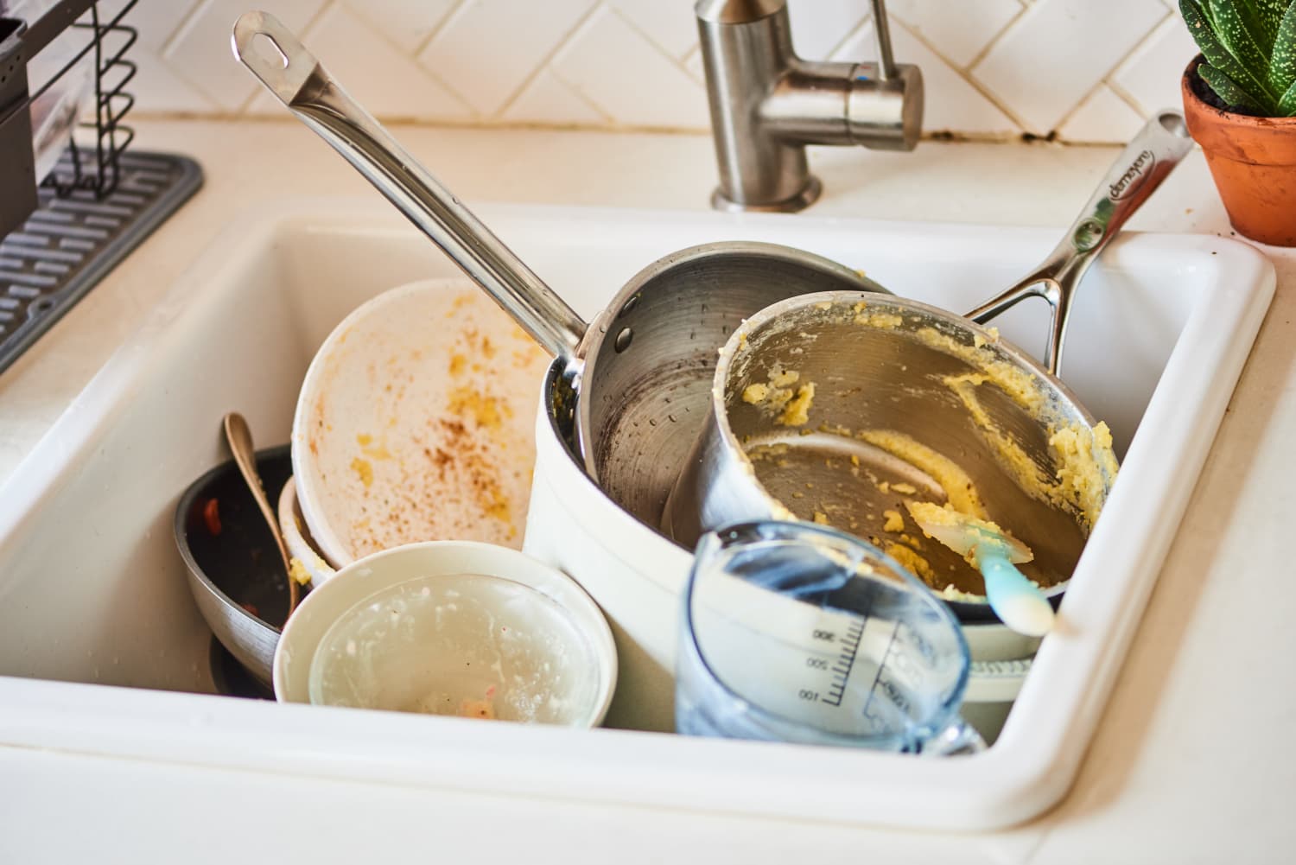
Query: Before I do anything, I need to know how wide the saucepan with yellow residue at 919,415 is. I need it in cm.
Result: It's about 15.4 centimetres across.
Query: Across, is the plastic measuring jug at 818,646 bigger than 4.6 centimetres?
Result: Yes.
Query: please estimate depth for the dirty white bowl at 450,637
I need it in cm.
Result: The depth is 80.5 centimetres.
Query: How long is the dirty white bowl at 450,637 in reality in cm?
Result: Probably 14.1 centimetres.
